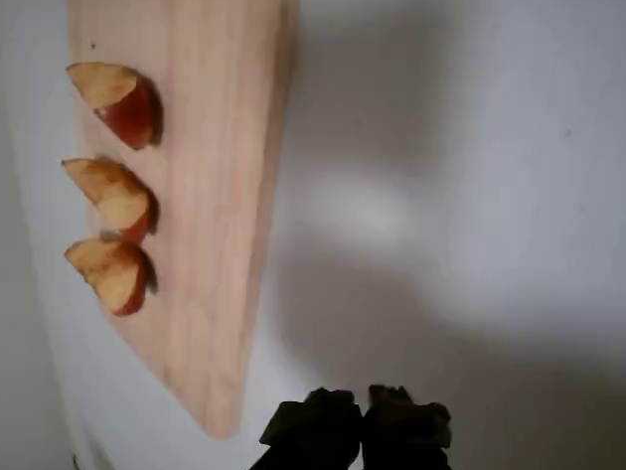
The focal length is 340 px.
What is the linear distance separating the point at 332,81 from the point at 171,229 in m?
0.084

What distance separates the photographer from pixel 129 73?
10.9 centimetres

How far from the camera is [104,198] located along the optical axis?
4.83 inches

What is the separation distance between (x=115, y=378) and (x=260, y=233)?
0.718ft

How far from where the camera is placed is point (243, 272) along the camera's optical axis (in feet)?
0.382

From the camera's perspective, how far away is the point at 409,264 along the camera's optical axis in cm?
9.0

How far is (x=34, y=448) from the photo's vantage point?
378 millimetres

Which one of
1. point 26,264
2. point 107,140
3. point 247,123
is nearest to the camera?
point 247,123

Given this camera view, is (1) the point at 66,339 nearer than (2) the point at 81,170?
No

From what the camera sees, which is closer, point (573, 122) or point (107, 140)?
point (573, 122)

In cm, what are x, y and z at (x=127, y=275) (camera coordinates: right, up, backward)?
(-7.8, -1.7, -13.9)

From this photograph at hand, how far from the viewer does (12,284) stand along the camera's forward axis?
0.289 meters

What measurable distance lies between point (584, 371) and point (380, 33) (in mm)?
85

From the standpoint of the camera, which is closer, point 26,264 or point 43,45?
point 43,45

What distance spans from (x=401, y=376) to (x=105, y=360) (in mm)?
246

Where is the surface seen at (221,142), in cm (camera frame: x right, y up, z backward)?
(-2.9, 2.9, -10.7)

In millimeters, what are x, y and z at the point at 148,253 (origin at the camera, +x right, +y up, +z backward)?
(-75, -9, -151)

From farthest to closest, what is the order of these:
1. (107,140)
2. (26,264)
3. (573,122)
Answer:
1. (26,264)
2. (107,140)
3. (573,122)

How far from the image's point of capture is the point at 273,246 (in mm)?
115

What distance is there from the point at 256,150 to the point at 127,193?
0.194 feet

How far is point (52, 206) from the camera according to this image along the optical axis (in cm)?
23.3

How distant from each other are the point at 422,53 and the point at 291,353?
0.099 meters

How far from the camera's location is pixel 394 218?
9.0 cm
